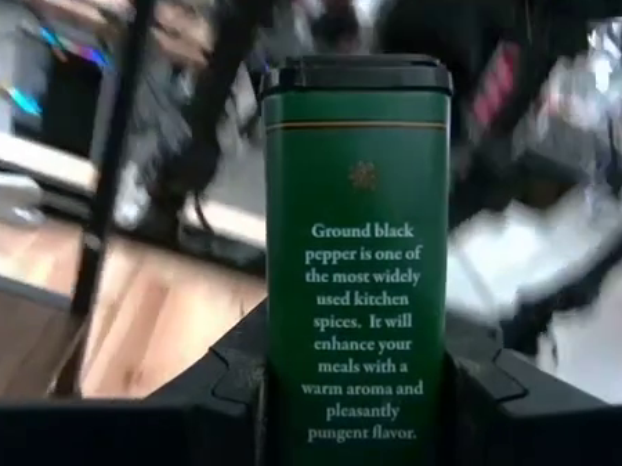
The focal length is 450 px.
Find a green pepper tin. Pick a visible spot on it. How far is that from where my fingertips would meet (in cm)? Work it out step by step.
Where the fingertips would meet: pixel (336, 314), depth: about 11.0 cm
Green pepper tin: pixel (357, 246), depth: about 6.8 cm
Forward = object depth - fingertip depth = 6.8 - 11.0 = -4.2 cm
Right of the fingertips: about -0.1 cm
Down from the fingertips: about -1.7 cm
Straight-line distance = sqrt(forward^2 + right^2 + down^2) = sqrt((-4.2)^2 + (-0.1)^2 + (-1.7)^2) = 4.5 cm
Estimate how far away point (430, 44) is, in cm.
21.1
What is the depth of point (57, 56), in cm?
194.8
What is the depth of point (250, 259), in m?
0.648
